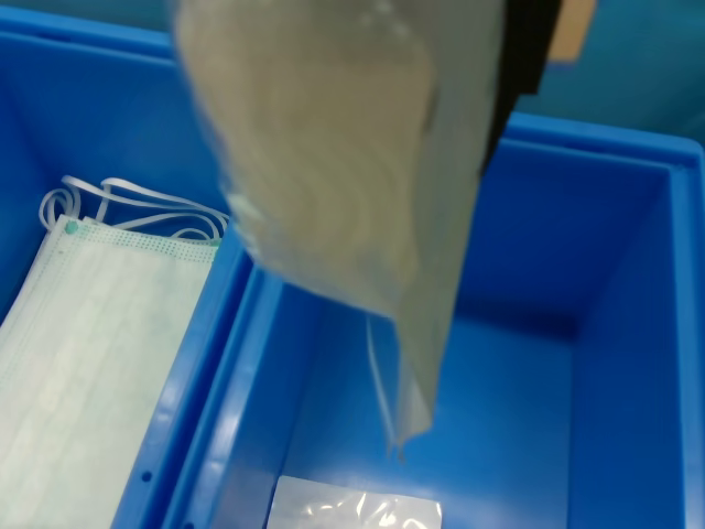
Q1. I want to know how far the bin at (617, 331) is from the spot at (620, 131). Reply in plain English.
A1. 83 mm

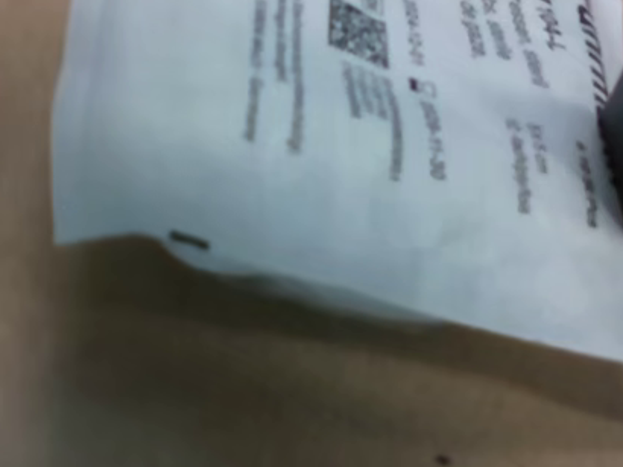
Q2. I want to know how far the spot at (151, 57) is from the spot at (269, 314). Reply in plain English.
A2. 39 mm

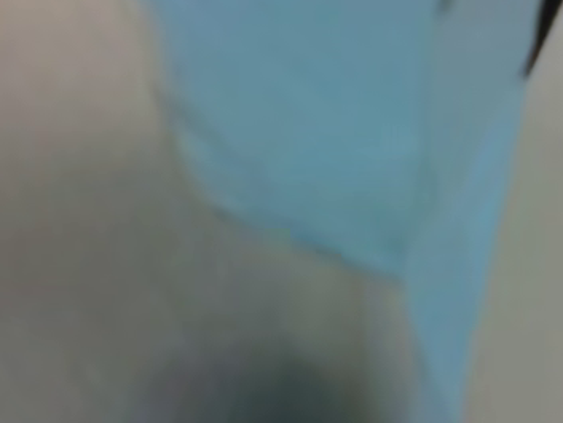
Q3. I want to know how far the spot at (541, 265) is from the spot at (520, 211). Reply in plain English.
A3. 10 mm

